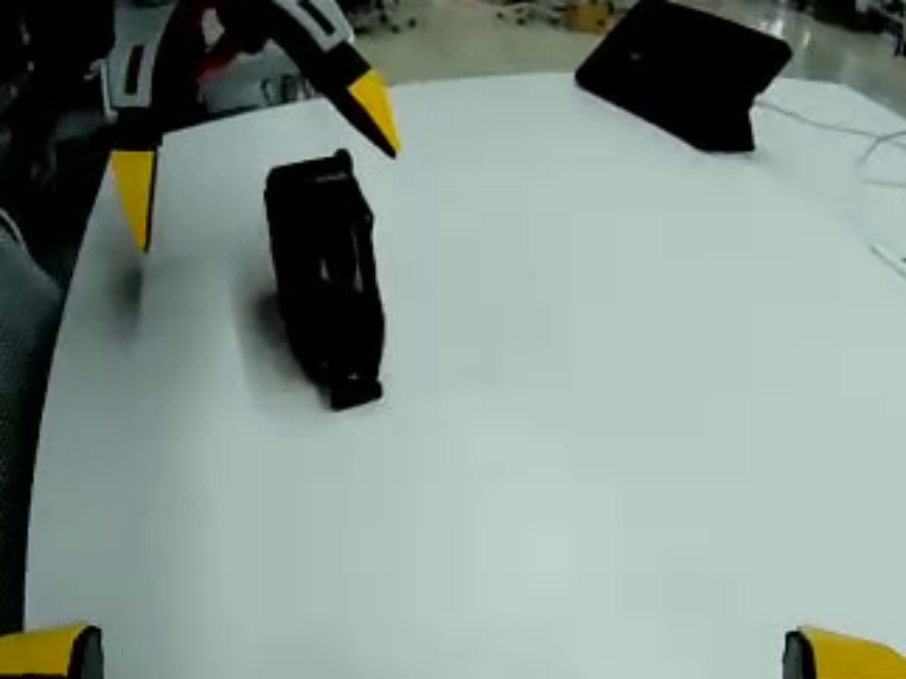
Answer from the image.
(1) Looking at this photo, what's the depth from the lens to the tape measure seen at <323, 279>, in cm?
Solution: 26.4
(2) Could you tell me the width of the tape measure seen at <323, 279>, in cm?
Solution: 4.9
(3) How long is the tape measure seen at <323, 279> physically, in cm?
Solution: 11.6
